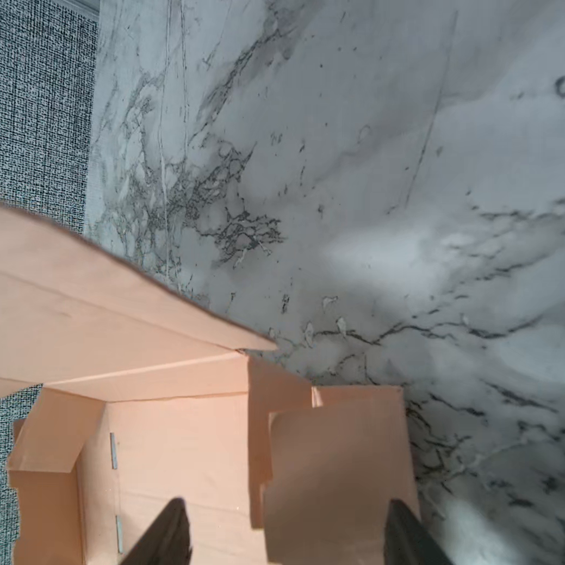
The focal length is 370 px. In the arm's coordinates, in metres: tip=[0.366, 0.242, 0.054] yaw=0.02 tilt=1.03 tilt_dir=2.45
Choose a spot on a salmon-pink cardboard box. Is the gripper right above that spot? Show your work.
Salmon-pink cardboard box: pixel (177, 452)
Where the gripper would land: (291, 525)
Error right in the image: about -0.129 m
Error up in the image: about -0.007 m (as if seen from straight overhead; perspective puts the point's pixel above the landing spot)
Image right, in the arm's axes = (cos(yaw), sin(yaw)) = (cos(0.02), sin(0.02)) = (1.000, 0.020)
Image up, in the arm's axes = (-sin(yaw), cos(yaw)) = (-0.020, 1.000)
Move = error right * image right + error up * image up = -0.129 * (1.000, 0.020) + (-0.007) * (-0.020, 1.000) = (-0.129, -0.010) m
New position = tip + move = (0.366, 0.242) + (-0.129, -0.010) = (0.237, 0.232) m
Distance to move = sqrt((-0.129)^2 + (-0.010)^2) = 0.129 m
Lined up (within 0.02 m)? 0.129 >= 0.02, so no
